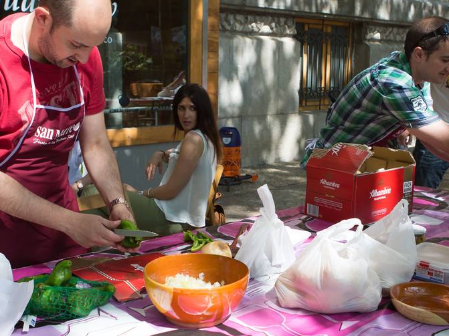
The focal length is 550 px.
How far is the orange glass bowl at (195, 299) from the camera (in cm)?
148.3
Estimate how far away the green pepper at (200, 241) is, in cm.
218.3
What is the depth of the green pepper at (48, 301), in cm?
153.3
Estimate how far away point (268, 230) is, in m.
1.861
